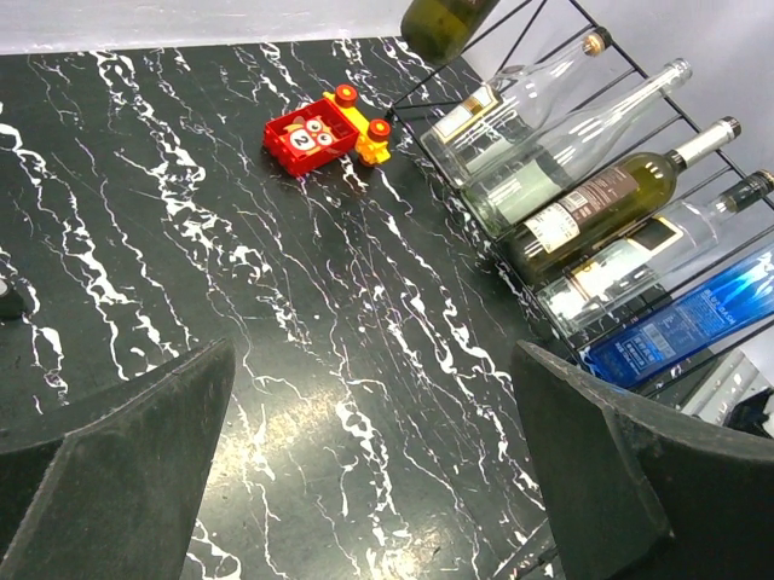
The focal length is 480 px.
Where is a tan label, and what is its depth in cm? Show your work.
Pixel: (613, 184)
Opposite edges: (570, 212), (629, 174)
Apparent span = √((629 - 570)² + (212 - 174)²) = 70 px
True span ≈ 7.7 cm
Depth = focal length · true span / apparent span = 480 · 7.7 / 70 = 52.8 cm
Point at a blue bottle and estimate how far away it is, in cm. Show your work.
Pixel: (734, 299)
Opposite edges: (677, 299), (704, 347)
Apparent span = √((704 - 677)² + (347 - 299)²) = 55 px
True span ≈ 5.8 cm
Depth = focal length · true span / apparent span = 480 · 5.8 / 55 = 50.6 cm
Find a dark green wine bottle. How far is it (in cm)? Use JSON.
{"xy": [437, 27], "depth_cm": 48.2}
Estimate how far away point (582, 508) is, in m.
0.099
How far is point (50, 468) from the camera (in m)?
0.065
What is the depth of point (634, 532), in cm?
8.0
